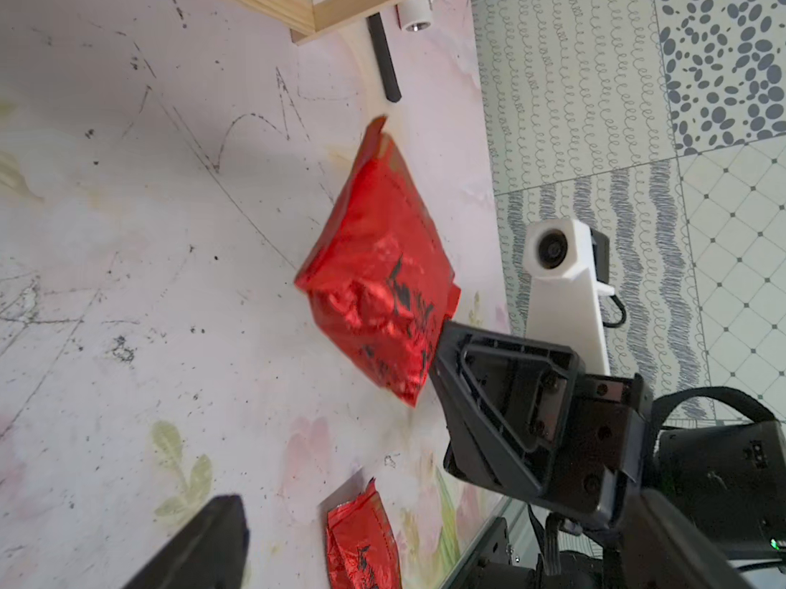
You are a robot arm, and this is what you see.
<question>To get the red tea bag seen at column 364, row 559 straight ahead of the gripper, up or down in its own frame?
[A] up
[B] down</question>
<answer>B</answer>
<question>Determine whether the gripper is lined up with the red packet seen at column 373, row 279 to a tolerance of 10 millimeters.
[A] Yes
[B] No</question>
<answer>B</answer>
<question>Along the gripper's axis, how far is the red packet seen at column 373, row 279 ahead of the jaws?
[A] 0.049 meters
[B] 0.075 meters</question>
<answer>A</answer>
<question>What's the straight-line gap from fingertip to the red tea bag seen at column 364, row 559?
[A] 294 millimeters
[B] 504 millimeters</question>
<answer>A</answer>
